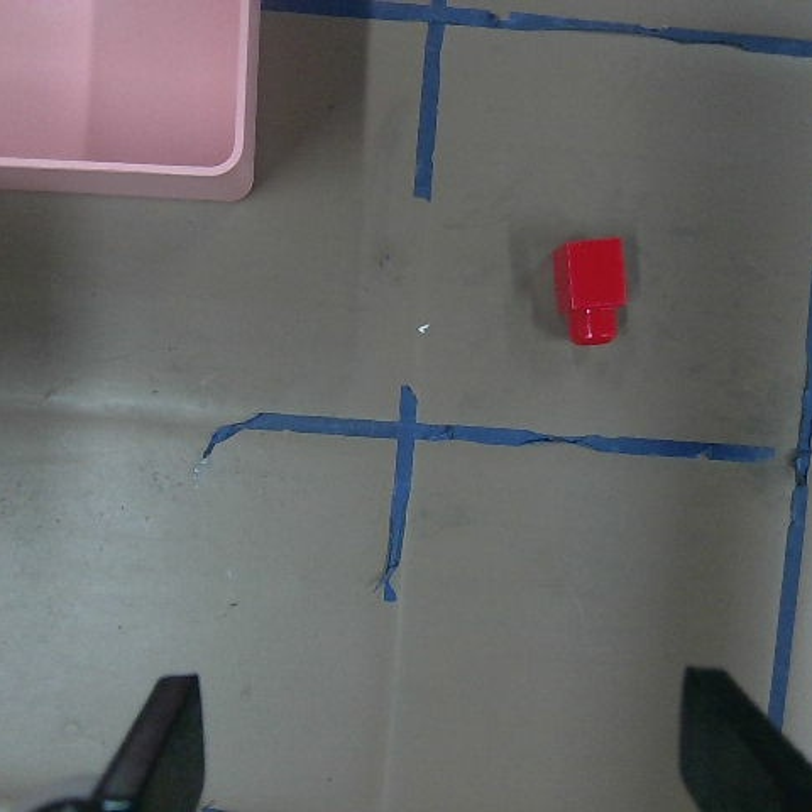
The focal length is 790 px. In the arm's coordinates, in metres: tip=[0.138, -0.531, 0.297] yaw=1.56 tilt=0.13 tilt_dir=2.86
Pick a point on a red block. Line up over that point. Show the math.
Red block: at (591, 283)
Where the gripper would land: (384, 510)
Gap right in the picture ≈ 0.114 m
Gap up in the picture ≈ 0.125 m
Picture right, in the arm's axes = (cos(yaw), sin(yaw)) = (cos(1.56), sin(1.56)) = (0.011, 1.000)
Picture up, in the arm's axes = (-sin(yaw), cos(yaw)) = (-1.000, 0.011)
Move = gap right × picture right + gap up × picture up = 0.114 × (0.011, 1.000) + 0.125 × (-1.000, 0.011) = (-0.124, 0.115) m
Goal = tip + move = (0.138, -0.531) + (-0.124, 0.115) = (0.014, -0.416) m
Length of the move = √((-0.124)² + 0.115²) = 0.169 m
Lined up before moving (within 0.02 m)? 0.169 ≥ 0.02, so no
